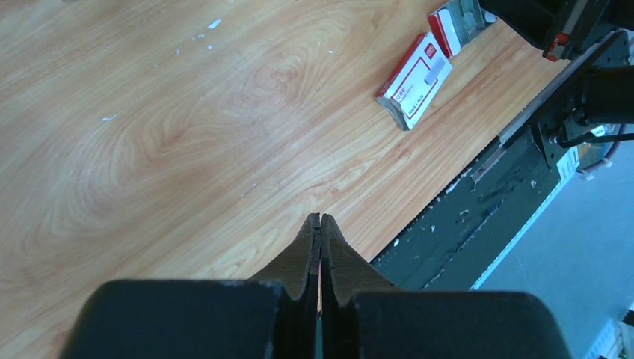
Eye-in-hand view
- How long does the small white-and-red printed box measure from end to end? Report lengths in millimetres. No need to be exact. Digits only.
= 67
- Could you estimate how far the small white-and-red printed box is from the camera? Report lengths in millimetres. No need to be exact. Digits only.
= 251
